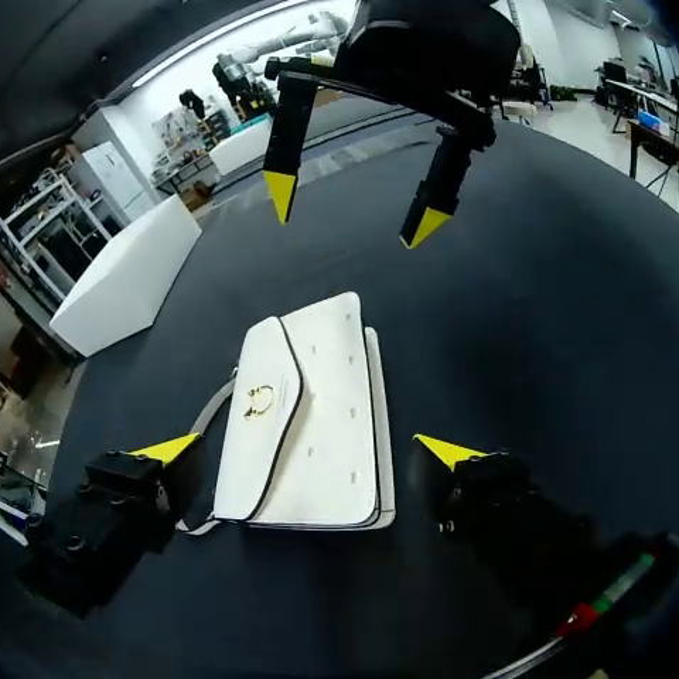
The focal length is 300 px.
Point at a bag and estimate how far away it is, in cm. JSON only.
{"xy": [307, 409], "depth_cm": 22.1}
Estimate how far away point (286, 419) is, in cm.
21.0
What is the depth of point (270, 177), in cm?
16.4
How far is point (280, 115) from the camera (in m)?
0.139
